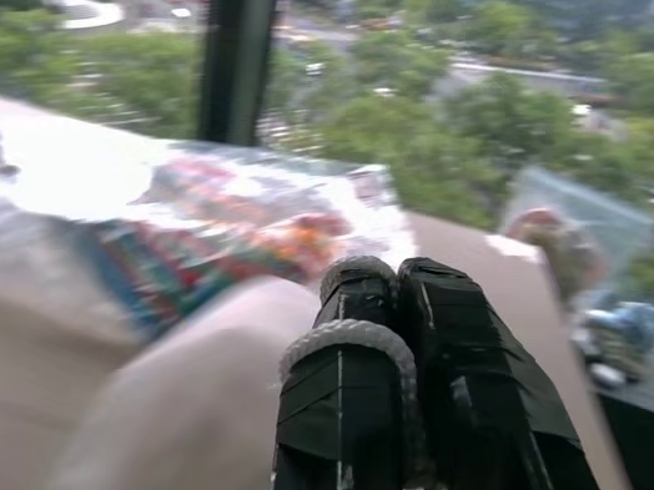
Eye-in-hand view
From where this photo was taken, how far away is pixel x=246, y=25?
approx. 94.0 centimeters
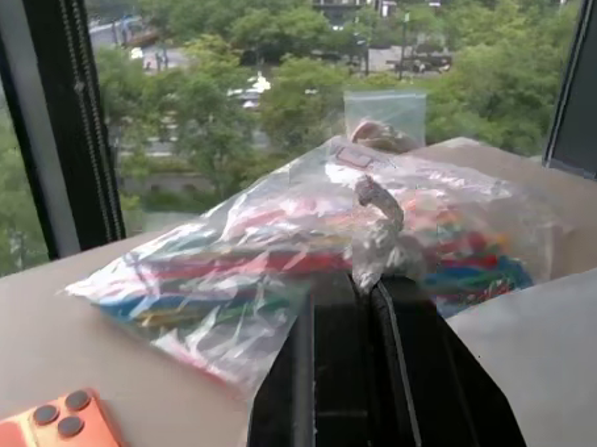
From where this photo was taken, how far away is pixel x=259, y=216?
approx. 44.8 centimeters
